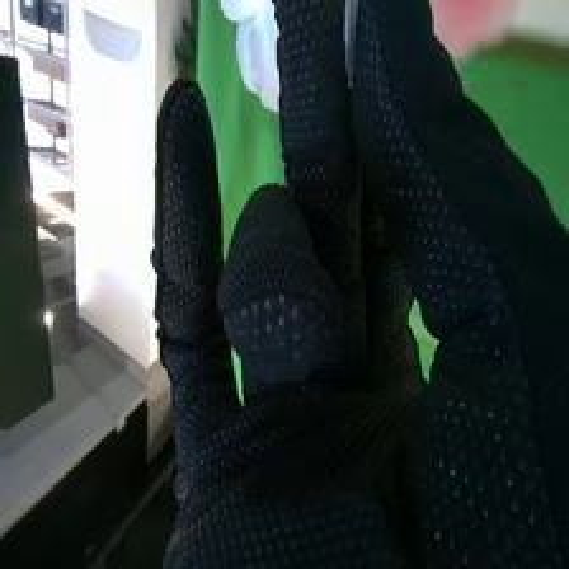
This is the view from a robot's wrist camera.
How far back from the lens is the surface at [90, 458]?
~269 centimeters
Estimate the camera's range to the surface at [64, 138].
~400 centimeters
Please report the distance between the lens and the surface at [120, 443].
~296 centimeters
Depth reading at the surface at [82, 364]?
~323 centimeters
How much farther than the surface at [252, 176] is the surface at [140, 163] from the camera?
~206 centimeters
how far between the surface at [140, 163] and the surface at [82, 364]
~152 centimeters
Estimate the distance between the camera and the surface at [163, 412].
~346 centimeters
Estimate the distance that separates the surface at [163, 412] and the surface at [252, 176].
~320 centimeters
